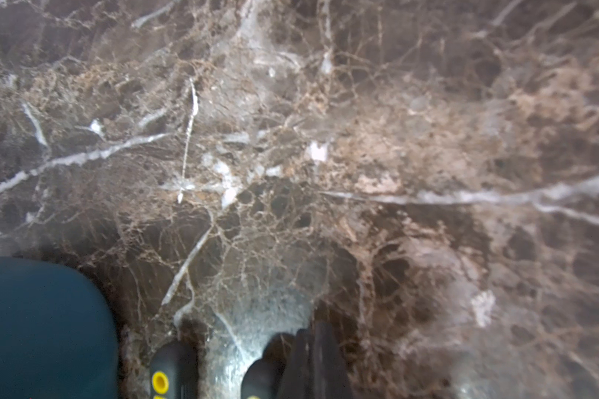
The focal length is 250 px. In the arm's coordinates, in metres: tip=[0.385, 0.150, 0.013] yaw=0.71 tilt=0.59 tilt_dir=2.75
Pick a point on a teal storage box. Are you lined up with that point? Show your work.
Teal storage box: pixel (29, 344)
Spot straight below the gripper: (311, 336)
Gap right in the image: about -0.091 m
Gap up in the image: about 0.002 m
Image right, in the arm's axes = (cos(yaw), sin(yaw)) = (cos(0.71), sin(0.71)) = (0.758, 0.652)
Image up, in the arm's axes = (-sin(yaw), cos(yaw)) = (-0.652, 0.758)
Move = gap right * image right + gap up * image up = -0.091 * (0.758, 0.652) + 0.002 * (-0.652, 0.758) = (-0.070, -0.058) m
Target = tip + move = (0.385, 0.150) + (-0.070, -0.058) = (0.315, 0.092) m
Distance to move = sqrt((-0.070)^2 + (-0.058)^2) = 0.091 m
Lined up (within 0.02 m)? 0.091 >= 0.02, so no
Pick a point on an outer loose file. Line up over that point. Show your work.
Outer loose file: pixel (257, 393)
Spot straight below the gripper: (311, 336)
Gap right in the image: about -0.016 m
Gap up in the image: about -0.015 m
Image right, in the arm's axes = (cos(yaw), sin(yaw)) = (cos(0.71), sin(0.71)) = (0.758, 0.652)
Image up, in the arm's axes = (-sin(yaw), cos(yaw)) = (-0.652, 0.758)
Move = gap right * image right + gap up * image up = -0.016 * (0.758, 0.652) + (-0.015) * (-0.652, 0.758) = (-0.002, -0.022) m
Target = tip + move = (0.385, 0.150) + (-0.002, -0.022) = (0.383, 0.128) m
Distance to move = sqrt((-0.002)^2 + (-0.022)^2) = 0.022 m
Lined up before moving (within 0.02 m)? 0.022 >= 0.02, so no
